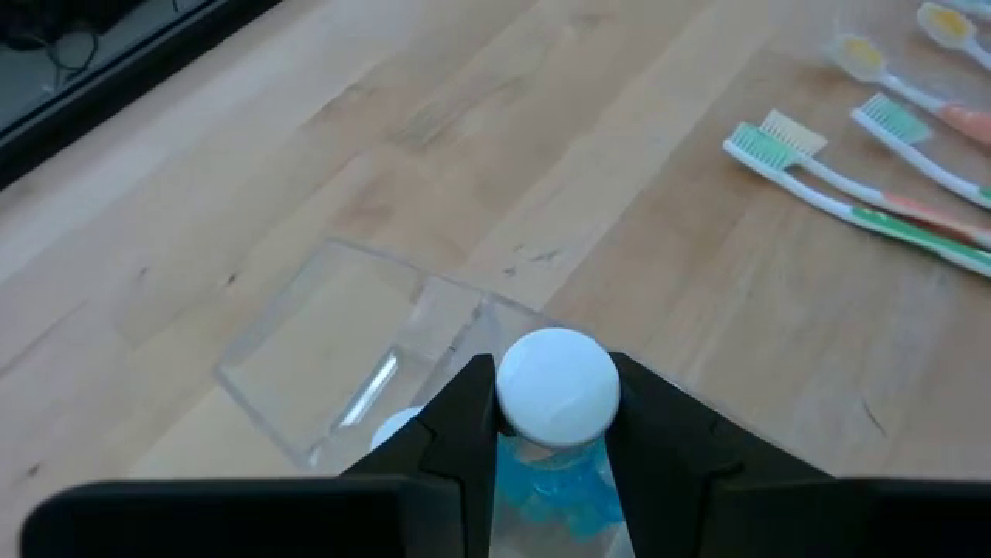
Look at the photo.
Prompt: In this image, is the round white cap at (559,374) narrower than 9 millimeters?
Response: No

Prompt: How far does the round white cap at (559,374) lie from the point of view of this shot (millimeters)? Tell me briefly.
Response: 90 millimeters from the camera.

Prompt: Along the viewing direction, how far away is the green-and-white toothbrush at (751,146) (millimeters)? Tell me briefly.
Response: Roughly 245 millimeters.

